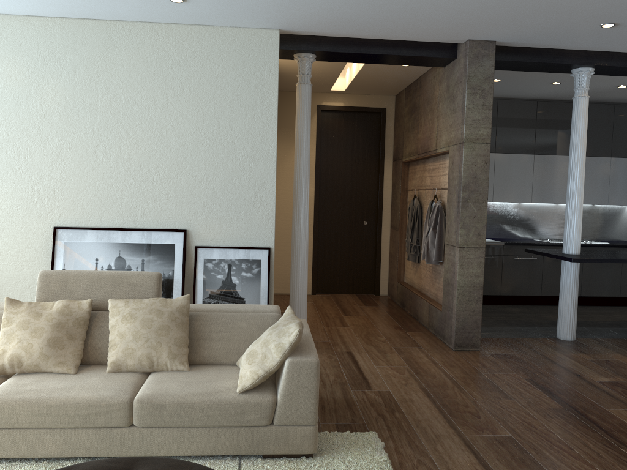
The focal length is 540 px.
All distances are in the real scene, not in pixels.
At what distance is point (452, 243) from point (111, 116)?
136 inches

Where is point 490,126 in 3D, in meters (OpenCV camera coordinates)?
(1.70, -1.04, 5.21)

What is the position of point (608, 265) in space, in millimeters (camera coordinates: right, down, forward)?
(4255, 445, 7820)

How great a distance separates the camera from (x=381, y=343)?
219 inches

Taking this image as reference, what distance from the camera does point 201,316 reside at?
11.7ft

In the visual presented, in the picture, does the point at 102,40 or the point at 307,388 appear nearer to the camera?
the point at 307,388

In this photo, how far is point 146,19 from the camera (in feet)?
15.7

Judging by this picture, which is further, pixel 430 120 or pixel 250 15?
pixel 430 120

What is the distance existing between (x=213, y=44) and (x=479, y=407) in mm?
3785

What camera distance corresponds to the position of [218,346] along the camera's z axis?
346 centimetres

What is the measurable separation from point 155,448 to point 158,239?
94.7 inches

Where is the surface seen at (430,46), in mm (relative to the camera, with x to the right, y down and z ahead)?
(1164, -1870, 5392)

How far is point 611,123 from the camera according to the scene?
8.10 metres

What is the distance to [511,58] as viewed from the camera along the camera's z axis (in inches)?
215

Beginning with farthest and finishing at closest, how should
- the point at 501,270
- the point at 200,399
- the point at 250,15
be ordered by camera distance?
the point at 501,270
the point at 250,15
the point at 200,399

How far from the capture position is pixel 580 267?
778 cm

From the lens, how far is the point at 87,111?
488cm

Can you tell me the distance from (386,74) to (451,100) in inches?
53.6

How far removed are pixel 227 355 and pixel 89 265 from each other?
84.0 inches

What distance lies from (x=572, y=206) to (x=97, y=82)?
491 cm

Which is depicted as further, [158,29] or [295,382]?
[158,29]

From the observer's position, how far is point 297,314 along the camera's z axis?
18.4 ft

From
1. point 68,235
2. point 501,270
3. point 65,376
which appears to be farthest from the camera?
point 501,270
